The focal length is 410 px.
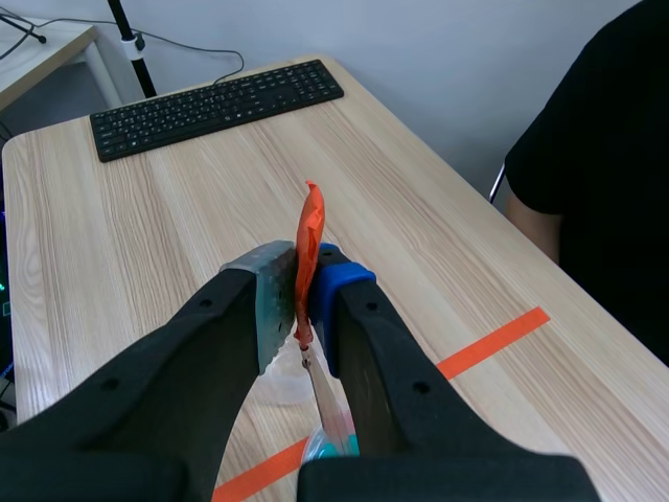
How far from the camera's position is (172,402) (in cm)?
7.0

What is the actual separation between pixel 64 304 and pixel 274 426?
295mm

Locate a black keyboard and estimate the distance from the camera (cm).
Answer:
(214,105), 69.9 cm

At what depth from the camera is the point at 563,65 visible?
760mm

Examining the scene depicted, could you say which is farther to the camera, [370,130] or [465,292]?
[370,130]

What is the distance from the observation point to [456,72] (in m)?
0.805

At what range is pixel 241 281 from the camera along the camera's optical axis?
0.315 ft

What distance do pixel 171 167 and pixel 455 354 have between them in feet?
1.597

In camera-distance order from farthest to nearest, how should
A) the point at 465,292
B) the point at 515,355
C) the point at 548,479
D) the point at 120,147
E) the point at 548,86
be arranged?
the point at 548,86 > the point at 120,147 > the point at 465,292 > the point at 515,355 > the point at 548,479

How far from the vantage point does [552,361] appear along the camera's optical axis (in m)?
0.432

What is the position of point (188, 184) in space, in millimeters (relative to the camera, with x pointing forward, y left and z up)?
(602, 225, 96)

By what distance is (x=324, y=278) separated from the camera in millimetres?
108

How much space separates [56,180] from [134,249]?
0.675 feet

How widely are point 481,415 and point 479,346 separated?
0.073m

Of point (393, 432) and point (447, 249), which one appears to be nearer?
point (393, 432)

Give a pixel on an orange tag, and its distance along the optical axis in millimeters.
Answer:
[310, 235], 110 millimeters

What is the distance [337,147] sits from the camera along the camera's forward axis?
65.4 cm

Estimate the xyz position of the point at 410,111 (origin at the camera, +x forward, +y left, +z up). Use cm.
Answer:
(88.5, -15.1, 29.9)

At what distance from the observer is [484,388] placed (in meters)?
0.416
